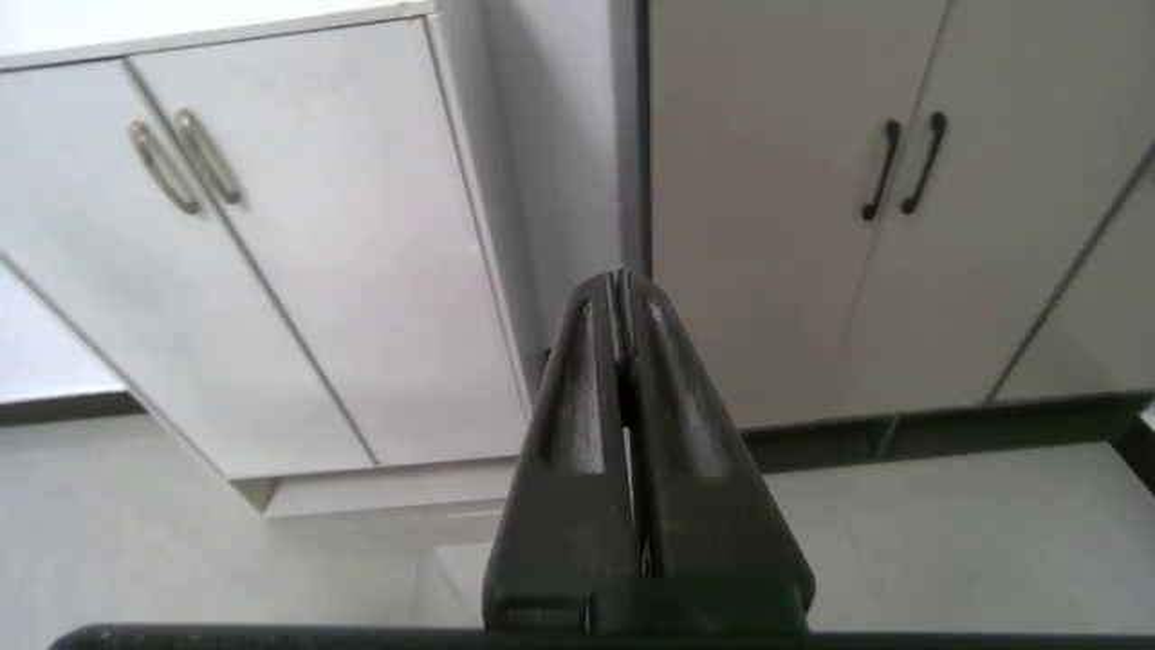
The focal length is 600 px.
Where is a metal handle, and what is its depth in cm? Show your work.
Position in the image: (150, 152)
Endpoints: (132, 125), (191, 214)
Span in the image = √((191 - 132)² + (214 - 125)²) = 107 px
Actual span ≈ 11.0 cm
Distance = focal length × actual span / span in the image = 600 × 11.0 / 107 = 61.7 cm
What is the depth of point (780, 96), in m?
0.65
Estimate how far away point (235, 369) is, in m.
0.93
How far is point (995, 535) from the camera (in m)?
1.01
